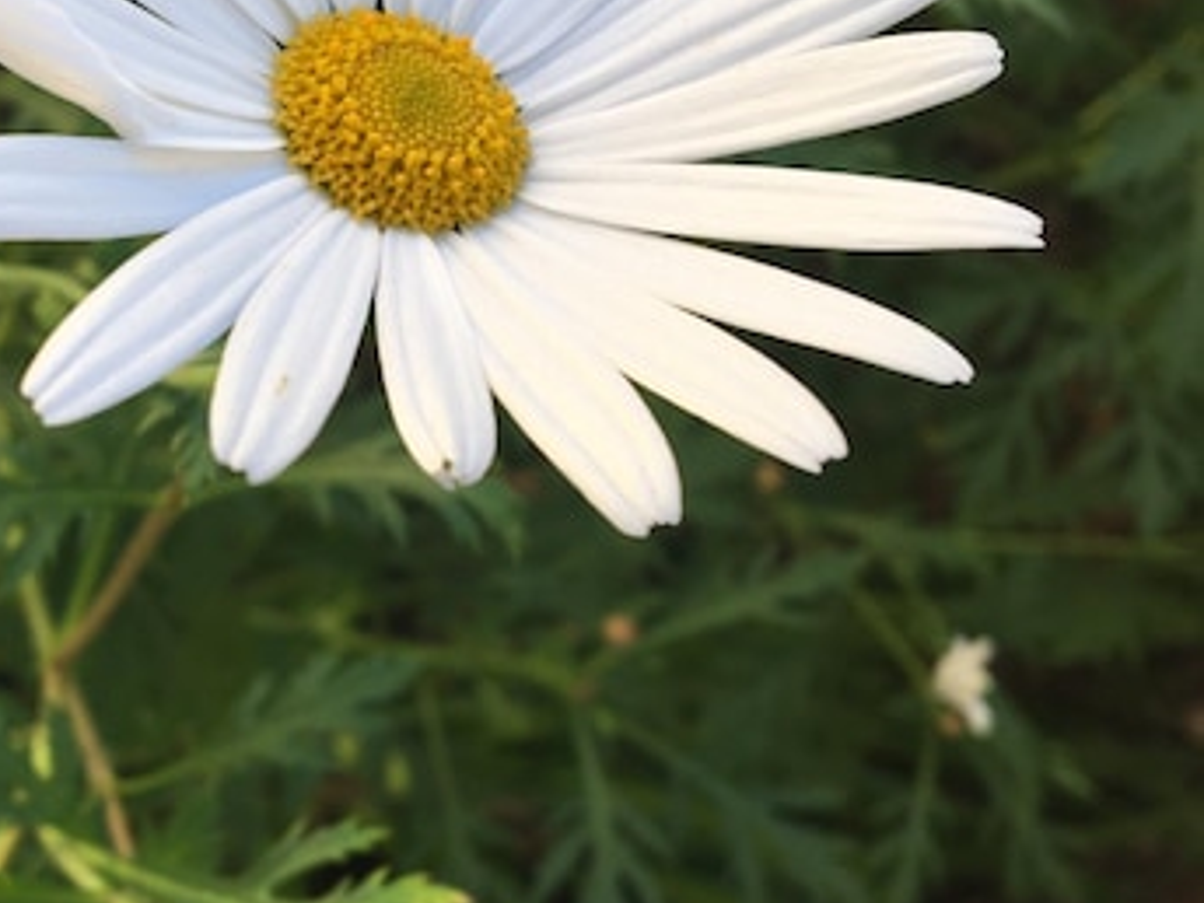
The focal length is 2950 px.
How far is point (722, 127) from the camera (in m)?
0.148
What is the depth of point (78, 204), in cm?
13.1
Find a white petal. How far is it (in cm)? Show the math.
Location: (785, 208)
Endpoints: (526, 190), (1041, 225)
Size in the image = sqrt((1041 - 526)**2 + (225 - 190)**2) = 516 px
Real size ~ 2.5 cm
Depth = focal length * real size / size in the image = 2950 * 2.5 / 516 = 14.3 cm
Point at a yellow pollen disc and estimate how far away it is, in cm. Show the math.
Location: (400, 120)
Endpoints: (281, 50), (516, 190)
Size in the image = sqrt((516 - 281)**2 + (190 - 50)**2) = 274 px
Real size ~ 1.4 cm
Depth = focal length * real size / size in the image = 2950 * 1.4 / 274 = 15.1 cm
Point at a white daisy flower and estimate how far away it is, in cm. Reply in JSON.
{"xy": [414, 54], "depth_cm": 15.7}
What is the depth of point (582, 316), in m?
0.142
